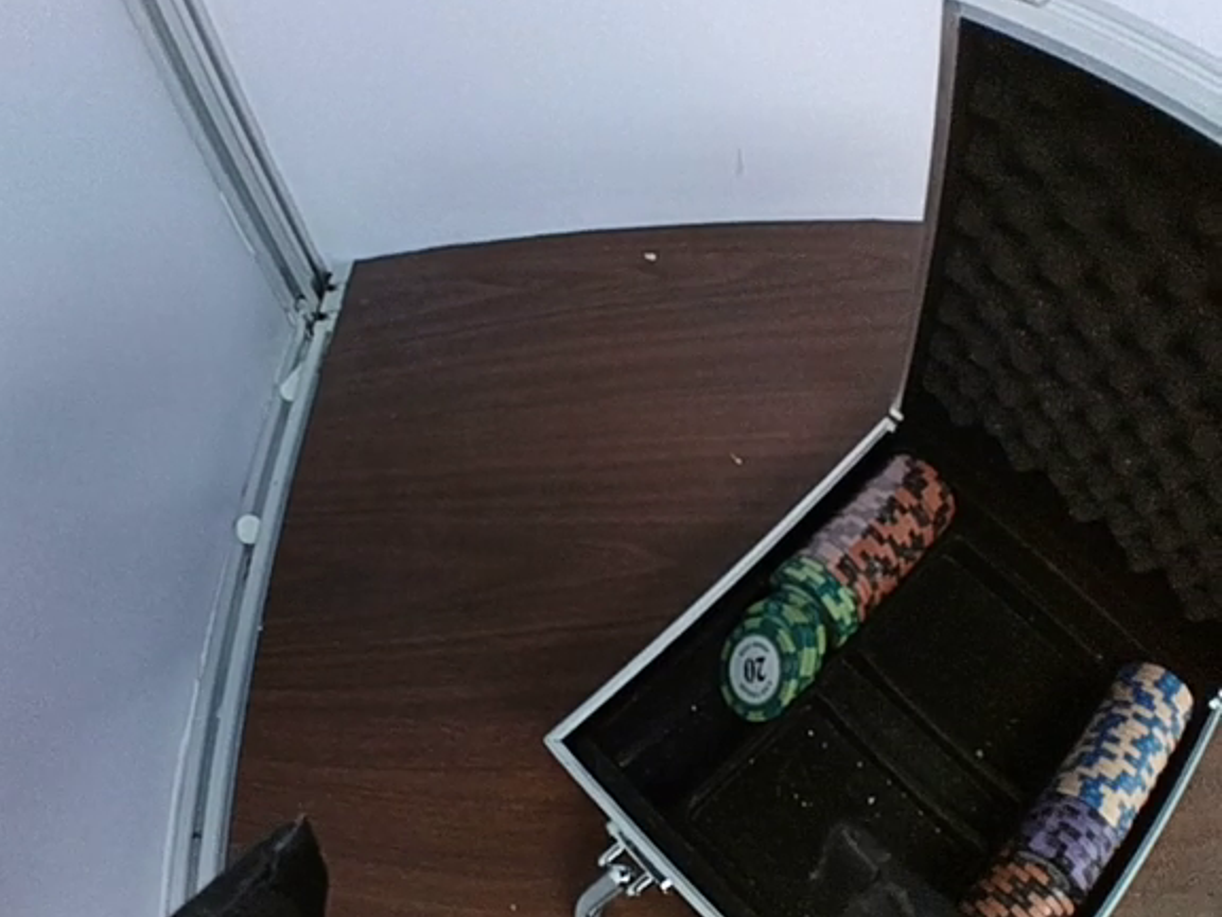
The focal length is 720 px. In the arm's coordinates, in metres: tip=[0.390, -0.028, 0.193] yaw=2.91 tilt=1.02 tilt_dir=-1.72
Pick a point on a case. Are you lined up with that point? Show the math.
Case: at (1059, 393)
Going straight down, the gripper lands at: (629, 902)
Gap right in the image ≈ 0.170 m
Gap up in the image ≈ 0.144 m
Image right, in the arm's axes = (cos(yaw), sin(yaw)) = (cos(2.91), sin(2.91)) = (-0.973, 0.230)
Image up, in the arm's axes = (-sin(yaw), cos(yaw)) = (-0.230, -0.973)
Move = gap right × image right + gap up × image up = 0.170 × (-0.973, 0.230) + 0.144 × (-0.230, -0.973) = (-0.199, -0.101) m
New position = tip + move = (0.390, -0.028) + (-0.199, -0.101) = (0.191, -0.129) m
Length of the move = √((-0.199)² + (-0.101)²) = 0.223 m
Lined up (within 0.02 m)? 0.223 ≥ 0.02, so no
